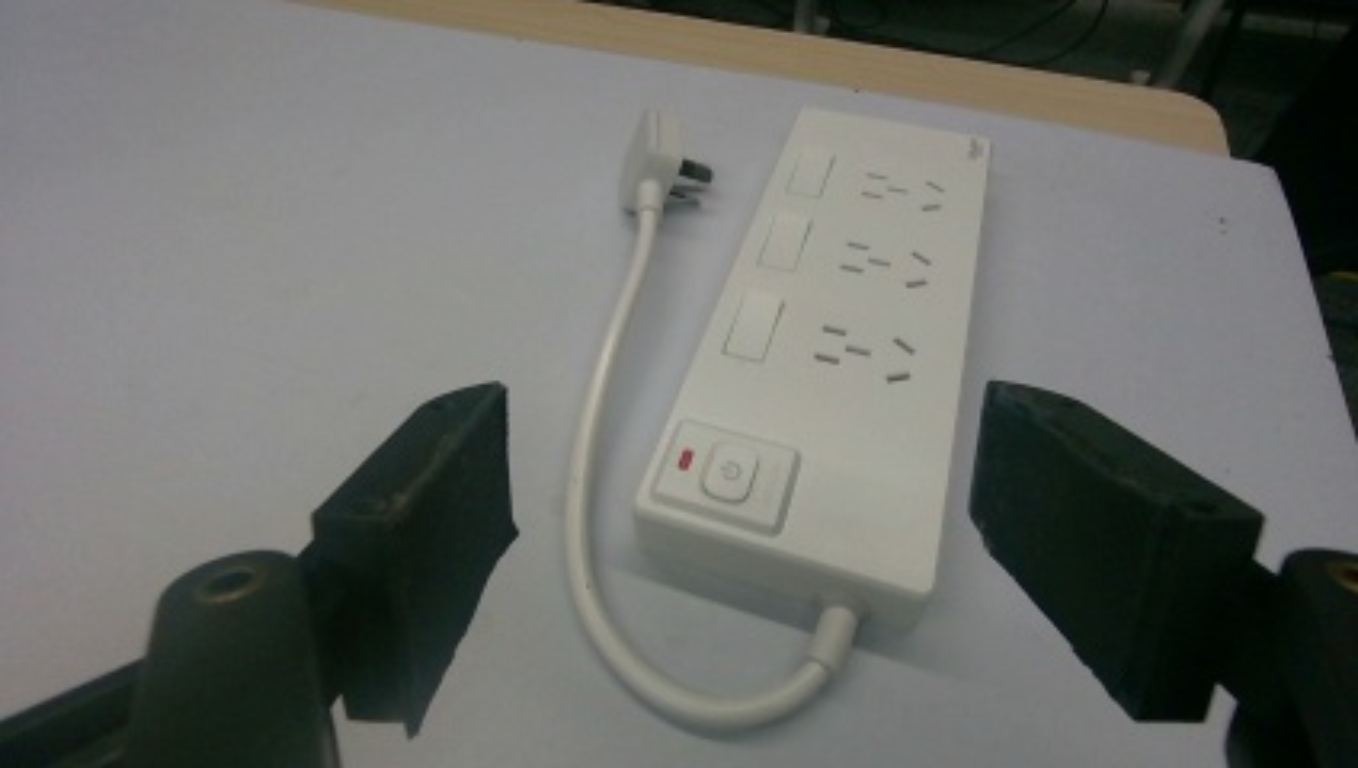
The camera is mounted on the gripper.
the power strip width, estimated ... 8.4 cm
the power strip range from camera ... 23.5 cm
